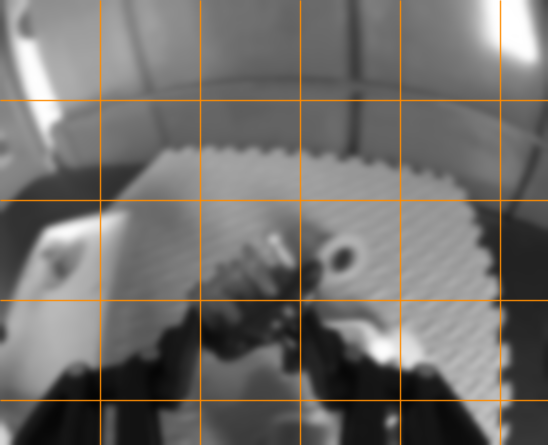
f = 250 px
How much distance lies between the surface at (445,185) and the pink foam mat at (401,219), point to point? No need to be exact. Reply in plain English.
Straight-line distance, the surface at (445,185) to the pink foam mat at (401,219): 0.15 m.
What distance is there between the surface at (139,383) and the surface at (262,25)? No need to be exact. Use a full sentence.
A string stretched from the surface at (139,383) to the surface at (262,25) would measure 0.43 m.
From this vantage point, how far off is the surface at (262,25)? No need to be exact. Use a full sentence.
The surface at (262,25) has a depth from the camera of 0.30 m.
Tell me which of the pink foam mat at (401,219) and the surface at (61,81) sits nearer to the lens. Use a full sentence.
When the pink foam mat at (401,219) and the surface at (61,81) are compared by distance to the camera, the closer is the pink foam mat at (401,219).
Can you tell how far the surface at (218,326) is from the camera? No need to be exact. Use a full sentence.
Seen from the camera, the surface at (218,326) lies at a depth of 0.09 m.
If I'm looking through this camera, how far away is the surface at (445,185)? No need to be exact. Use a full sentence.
The camera sees the surface at (445,185) at a depth of 0.36 m.
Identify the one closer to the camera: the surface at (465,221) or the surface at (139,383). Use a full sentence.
Looking at the surface at (465,221) and the surface at (139,383), what sits nearer the lens is the surface at (139,383).
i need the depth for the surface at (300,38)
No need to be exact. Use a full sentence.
The distance between the lens and the surface at (300,38) is 0.31 m.
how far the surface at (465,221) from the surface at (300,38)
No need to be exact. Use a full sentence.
Between the surface at (465,221) and the surface at (300,38), the distance is 0.36 m.
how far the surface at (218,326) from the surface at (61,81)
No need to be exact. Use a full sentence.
The Euclidean distance from the surface at (218,326) to the surface at (61,81) measures 0.75 m.
